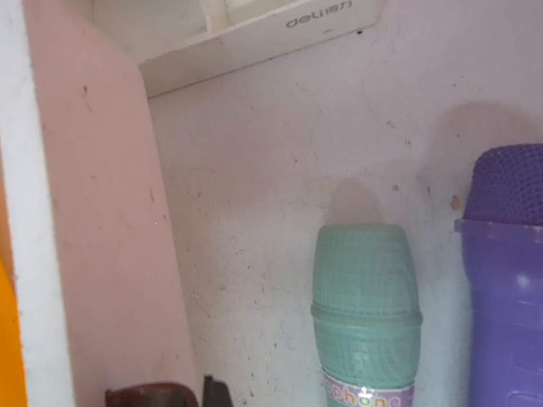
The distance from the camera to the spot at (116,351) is 3.9 inches.
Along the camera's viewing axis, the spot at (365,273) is 6.9 inches out.
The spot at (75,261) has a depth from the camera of 3.5 inches.
